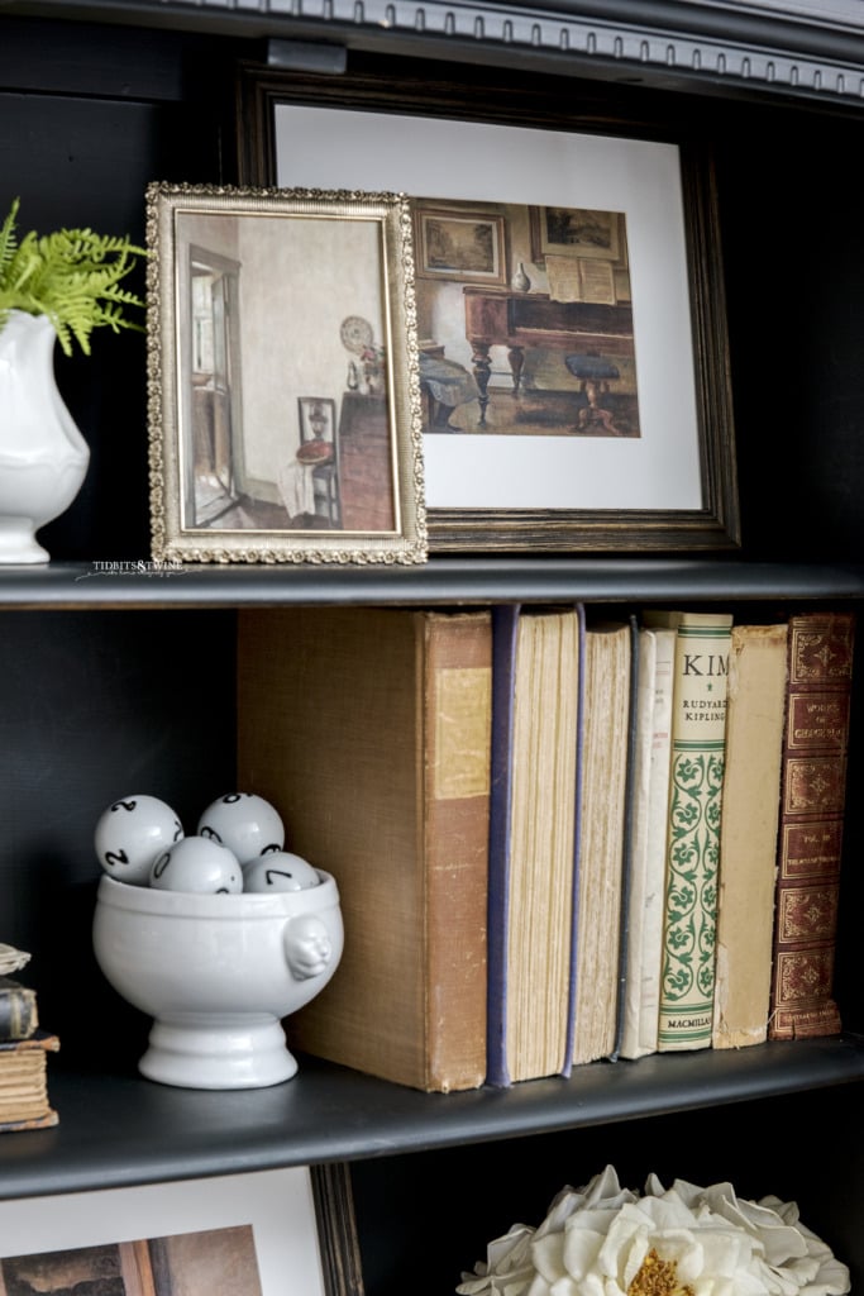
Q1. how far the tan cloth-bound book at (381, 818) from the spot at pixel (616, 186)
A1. 33.9 centimetres

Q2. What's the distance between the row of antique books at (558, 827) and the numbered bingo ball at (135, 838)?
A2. 18.6 centimetres

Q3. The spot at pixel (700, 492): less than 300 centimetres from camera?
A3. yes

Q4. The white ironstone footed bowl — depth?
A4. 103.7 centimetres

